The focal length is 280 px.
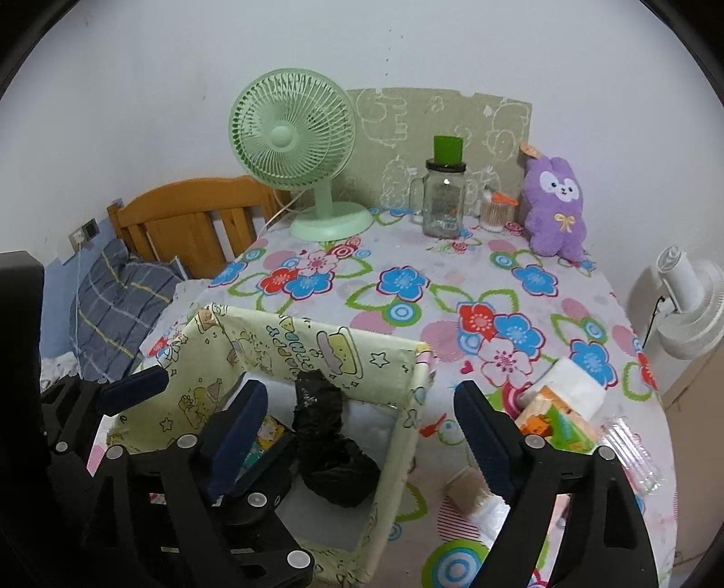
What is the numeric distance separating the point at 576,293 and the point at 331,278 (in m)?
0.399

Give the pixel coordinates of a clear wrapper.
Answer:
(634, 457)

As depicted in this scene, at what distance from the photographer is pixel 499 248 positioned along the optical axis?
45.8cm

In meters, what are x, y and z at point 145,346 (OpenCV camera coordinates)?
(-0.455, 0.078, 0.459)

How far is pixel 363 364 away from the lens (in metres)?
0.201

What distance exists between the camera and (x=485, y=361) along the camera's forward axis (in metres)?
0.279

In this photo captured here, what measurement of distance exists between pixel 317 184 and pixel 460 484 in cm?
46.6

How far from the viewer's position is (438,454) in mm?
210

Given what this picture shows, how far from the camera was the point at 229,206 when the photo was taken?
687 millimetres

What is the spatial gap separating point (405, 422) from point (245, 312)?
153 mm

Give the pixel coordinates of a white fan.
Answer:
(683, 307)

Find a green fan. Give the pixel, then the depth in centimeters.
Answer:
[294, 149], 36.5 centimeters

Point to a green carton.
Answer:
(561, 416)

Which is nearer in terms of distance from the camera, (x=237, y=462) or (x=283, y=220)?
(x=237, y=462)

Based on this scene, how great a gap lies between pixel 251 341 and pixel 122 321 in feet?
2.607

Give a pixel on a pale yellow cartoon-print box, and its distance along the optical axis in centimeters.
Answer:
[317, 348], 20.8 centimeters

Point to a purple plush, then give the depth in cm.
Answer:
[557,208], 39.4 cm

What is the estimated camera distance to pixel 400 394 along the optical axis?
212 mm

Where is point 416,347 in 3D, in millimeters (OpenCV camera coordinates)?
(37, 24, 178)

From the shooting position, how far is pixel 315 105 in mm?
317

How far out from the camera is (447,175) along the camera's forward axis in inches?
16.28

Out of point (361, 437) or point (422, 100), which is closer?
point (361, 437)

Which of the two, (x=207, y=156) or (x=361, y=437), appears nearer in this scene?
(x=361, y=437)
